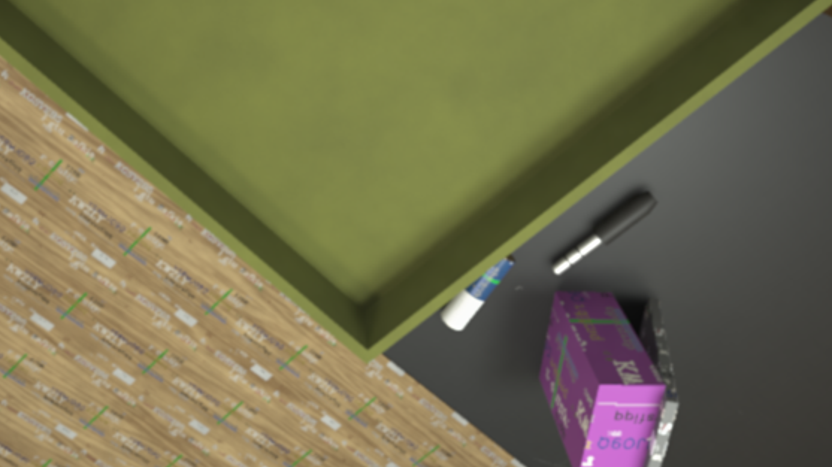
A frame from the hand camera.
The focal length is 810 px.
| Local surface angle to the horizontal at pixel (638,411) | 0° |
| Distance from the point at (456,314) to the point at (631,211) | 0.11 m |
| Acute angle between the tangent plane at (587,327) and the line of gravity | 0° |
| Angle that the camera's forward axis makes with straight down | 29° |
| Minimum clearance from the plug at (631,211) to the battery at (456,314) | 0.02 m |
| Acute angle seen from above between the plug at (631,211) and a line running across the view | 41° |
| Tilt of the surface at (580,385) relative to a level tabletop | 90° |
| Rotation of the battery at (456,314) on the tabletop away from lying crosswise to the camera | 57° |
